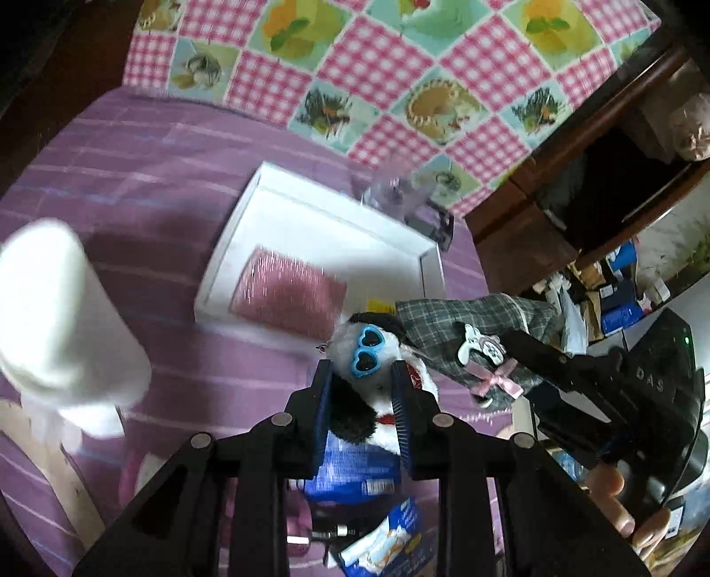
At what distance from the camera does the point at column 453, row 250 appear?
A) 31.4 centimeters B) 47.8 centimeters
B
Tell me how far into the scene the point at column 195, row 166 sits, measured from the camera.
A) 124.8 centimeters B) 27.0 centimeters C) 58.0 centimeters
B
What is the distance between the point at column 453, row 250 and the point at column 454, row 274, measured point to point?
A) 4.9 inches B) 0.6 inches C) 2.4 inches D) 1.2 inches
C
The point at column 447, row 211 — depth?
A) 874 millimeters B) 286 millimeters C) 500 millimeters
C
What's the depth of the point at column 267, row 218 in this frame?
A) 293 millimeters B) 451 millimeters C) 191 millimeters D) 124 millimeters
A
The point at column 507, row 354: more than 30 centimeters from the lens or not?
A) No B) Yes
A
